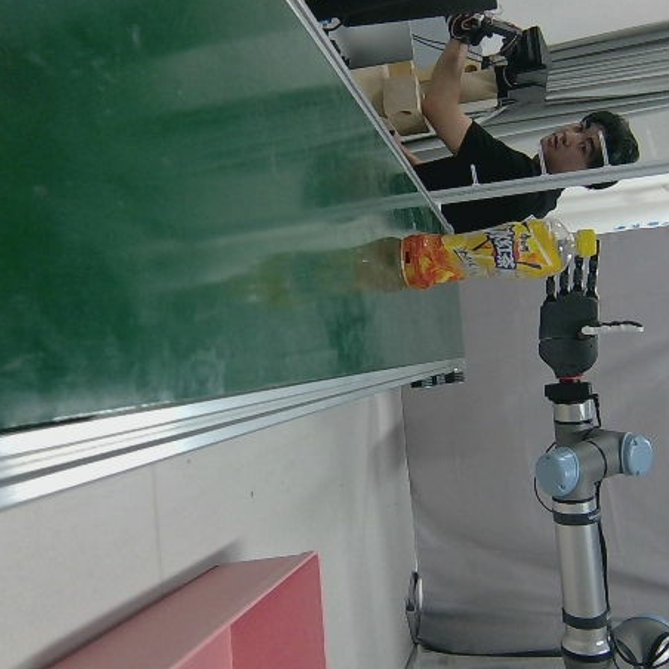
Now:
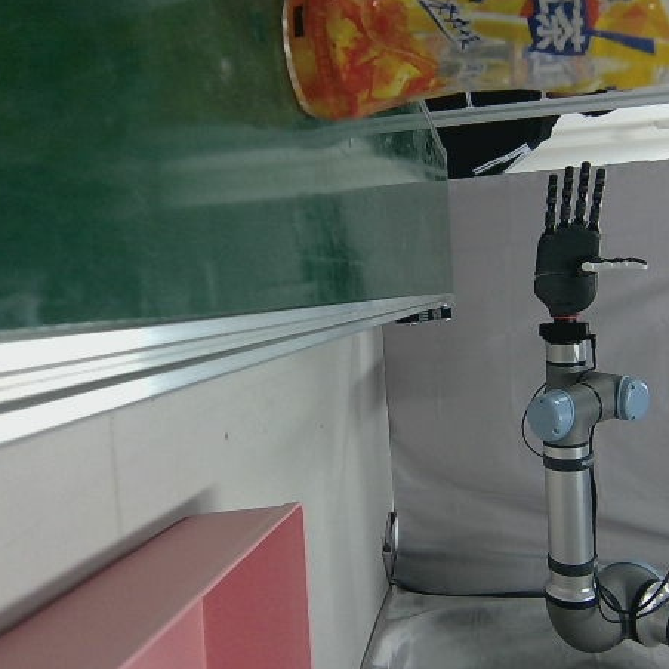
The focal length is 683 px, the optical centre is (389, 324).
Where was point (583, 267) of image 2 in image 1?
[583, 330]
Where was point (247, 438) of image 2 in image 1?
[271, 496]
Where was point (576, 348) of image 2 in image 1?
[581, 407]
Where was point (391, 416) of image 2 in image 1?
[412, 476]
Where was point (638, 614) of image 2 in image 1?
[653, 666]
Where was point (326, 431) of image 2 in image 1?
[346, 490]
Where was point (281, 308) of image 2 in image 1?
[288, 383]
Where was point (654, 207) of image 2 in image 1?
[654, 271]
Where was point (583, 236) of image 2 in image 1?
[582, 301]
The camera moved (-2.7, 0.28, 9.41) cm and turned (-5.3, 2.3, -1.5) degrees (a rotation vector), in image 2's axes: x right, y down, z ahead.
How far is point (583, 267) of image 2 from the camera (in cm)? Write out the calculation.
Match in image 1: (583, 330)
Lens distortion: small
With the camera's turn undone = (583, 330) rotated by (5.3, -2.3, 1.5) degrees = (555, 272)
Disparity in x = 555 - 583 = -28 px
Pixels from centre = 555 - 389 = 166 px
Depth = (focal length * move right - pixels from centre * move ahead) / disparity = (683 * (-2.7) - 166 * 9.41) / (-28) = (-1844.1 - 1562.06) / (-28) = -3406.16 / (-28) = 121.6 cm
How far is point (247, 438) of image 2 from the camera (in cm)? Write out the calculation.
Match in image 1: (271, 496)
Lens distortion: small
With the camera's turn undone = (271, 496) rotated by (5.3, -2.3, 1.5) degrees = (241, 428)
Disparity in y = 428 - 438 = -10 px
Pixels from centre = 428 - 324 = 104 px
Depth = (focal length * move down - pixels from centre * move ahead) / disparity = (683 * 0.28 - 104 * 9.41) / (-10) = (191.24 - 978.64) / (-10) = -787.4 / (-10) = 78.7 cm
